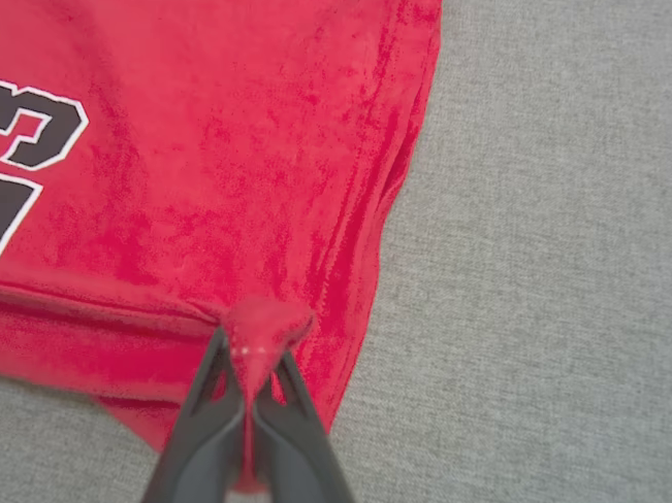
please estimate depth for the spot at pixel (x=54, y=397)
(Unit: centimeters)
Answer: Roughly 16.4 centimeters from the viewpoint.
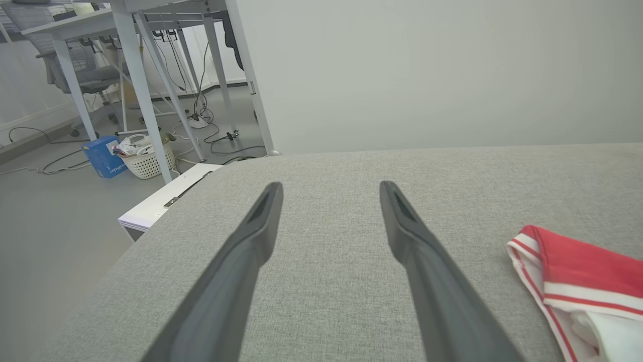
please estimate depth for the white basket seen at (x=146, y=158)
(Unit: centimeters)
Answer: Roughly 122.8 centimeters from the viewpoint.
